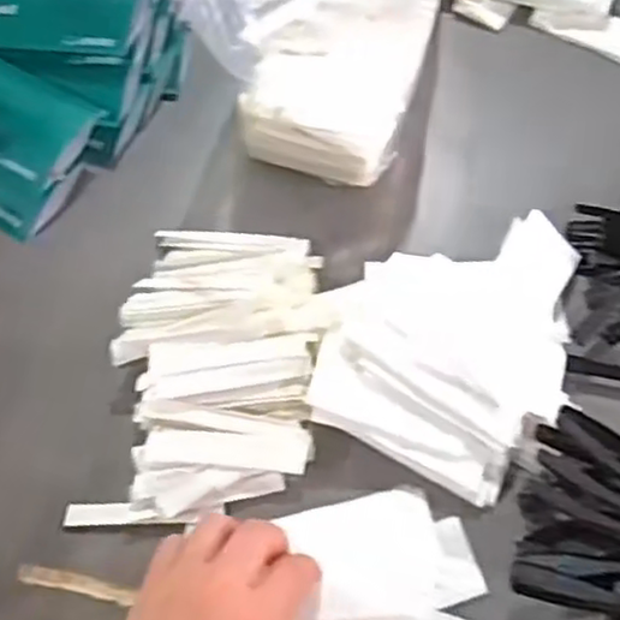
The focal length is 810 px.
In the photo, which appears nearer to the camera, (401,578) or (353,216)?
(401,578)

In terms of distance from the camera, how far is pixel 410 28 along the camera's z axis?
53.5 centimetres

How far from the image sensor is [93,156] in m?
0.590

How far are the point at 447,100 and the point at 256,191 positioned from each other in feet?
0.570

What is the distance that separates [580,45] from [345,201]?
0.252 metres

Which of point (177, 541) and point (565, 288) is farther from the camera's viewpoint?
point (565, 288)

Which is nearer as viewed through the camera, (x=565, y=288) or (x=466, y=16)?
(x=565, y=288)

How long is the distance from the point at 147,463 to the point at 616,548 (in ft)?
0.878

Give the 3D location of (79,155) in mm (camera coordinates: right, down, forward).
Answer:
(-169, -115, 583)

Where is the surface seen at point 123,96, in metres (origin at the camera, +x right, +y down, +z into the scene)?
(-0.140, -0.161, 0.590)

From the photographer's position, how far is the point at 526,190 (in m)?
0.599

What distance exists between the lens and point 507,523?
19.32 inches

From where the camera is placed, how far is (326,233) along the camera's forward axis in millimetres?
595

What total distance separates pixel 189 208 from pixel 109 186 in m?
0.062

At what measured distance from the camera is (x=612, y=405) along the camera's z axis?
1.733 ft

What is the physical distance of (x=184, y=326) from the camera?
1.627 feet

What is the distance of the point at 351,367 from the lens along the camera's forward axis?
0.483 metres

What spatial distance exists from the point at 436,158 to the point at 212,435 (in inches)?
10.67

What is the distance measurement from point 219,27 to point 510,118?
0.259m

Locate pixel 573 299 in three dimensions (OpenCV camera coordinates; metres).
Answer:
(0.177, -0.009, 0.555)

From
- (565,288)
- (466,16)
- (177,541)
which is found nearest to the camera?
(177,541)

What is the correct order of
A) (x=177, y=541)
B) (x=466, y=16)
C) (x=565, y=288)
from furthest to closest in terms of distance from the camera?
(x=466, y=16) → (x=565, y=288) → (x=177, y=541)

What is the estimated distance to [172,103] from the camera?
0.628 metres
